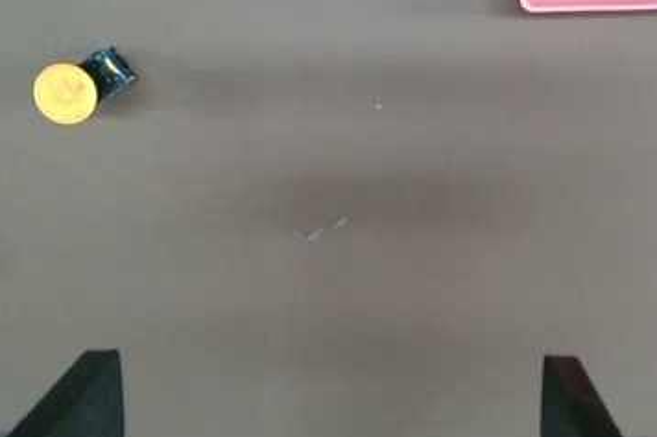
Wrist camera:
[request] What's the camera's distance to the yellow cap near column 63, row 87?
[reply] 44.4 cm
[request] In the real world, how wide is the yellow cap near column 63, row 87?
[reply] 3.9 cm
